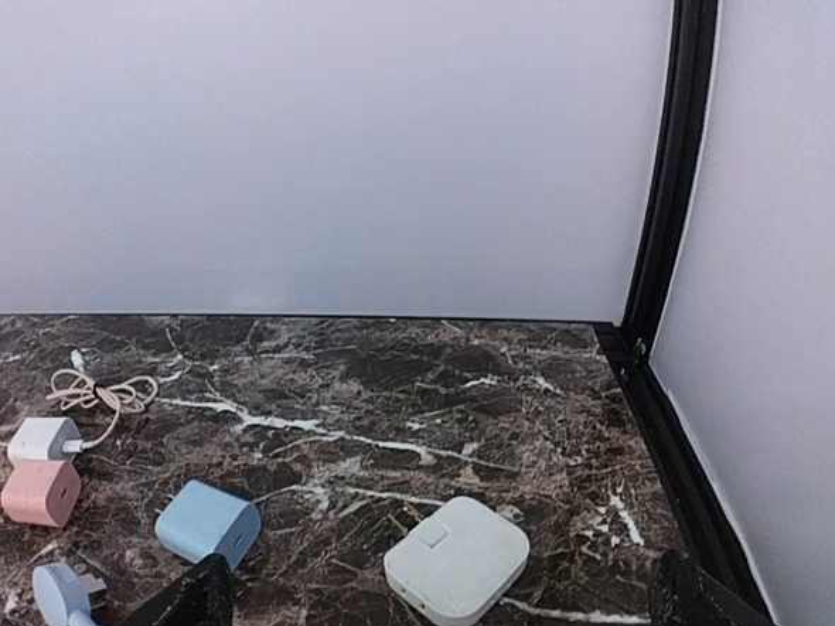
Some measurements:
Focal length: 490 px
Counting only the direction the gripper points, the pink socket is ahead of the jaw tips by 93 millimetres.
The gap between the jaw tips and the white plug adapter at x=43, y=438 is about 314 millimetres.
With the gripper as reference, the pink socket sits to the left.
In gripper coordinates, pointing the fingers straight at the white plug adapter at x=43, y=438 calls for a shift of 272 millimetres left and 80 millimetres down.
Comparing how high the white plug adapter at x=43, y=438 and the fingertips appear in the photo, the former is higher.
